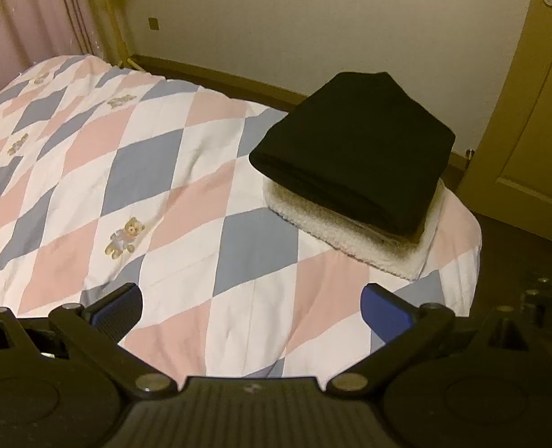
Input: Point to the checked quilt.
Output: column 169, row 233
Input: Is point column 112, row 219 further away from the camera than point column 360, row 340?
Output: Yes
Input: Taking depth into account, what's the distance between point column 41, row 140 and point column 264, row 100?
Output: 50.4 inches
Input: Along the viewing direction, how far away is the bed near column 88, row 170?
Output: 22.7 inches
